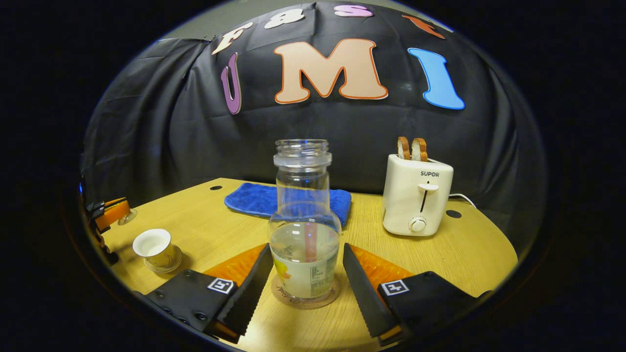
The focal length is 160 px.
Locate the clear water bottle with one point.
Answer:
(304,234)

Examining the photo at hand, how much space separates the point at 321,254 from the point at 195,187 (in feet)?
2.683

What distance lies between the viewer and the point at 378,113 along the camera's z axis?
413 millimetres

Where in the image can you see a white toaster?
[417,197]

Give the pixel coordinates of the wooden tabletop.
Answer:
[210,220]

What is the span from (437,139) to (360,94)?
0.987ft

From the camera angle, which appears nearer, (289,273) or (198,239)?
(289,273)

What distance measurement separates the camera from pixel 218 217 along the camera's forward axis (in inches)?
14.19

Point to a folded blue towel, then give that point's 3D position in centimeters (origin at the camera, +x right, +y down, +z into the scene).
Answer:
(254, 199), at (-17.5, 6.5, 43.6)

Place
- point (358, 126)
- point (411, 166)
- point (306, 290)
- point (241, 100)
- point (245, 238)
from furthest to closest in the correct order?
1. point (241, 100)
2. point (358, 126)
3. point (245, 238)
4. point (411, 166)
5. point (306, 290)

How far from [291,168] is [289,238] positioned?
5.8cm

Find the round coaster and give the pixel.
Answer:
(304,299)

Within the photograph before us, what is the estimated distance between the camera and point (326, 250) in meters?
0.107

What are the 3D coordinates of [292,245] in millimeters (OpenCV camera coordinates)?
(-16, 54, 104)

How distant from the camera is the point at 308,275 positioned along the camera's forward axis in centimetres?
10.8

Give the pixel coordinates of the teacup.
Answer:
[154, 247]

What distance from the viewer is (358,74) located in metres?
0.378

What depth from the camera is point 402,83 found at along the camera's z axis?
13.45 inches

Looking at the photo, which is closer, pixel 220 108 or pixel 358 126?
pixel 358 126

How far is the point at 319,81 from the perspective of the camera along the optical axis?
42.7 cm

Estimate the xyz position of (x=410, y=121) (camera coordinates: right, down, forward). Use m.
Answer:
(0.301, -0.209, 0.385)

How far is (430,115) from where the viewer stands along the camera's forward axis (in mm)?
350

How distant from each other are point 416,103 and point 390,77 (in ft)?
0.406
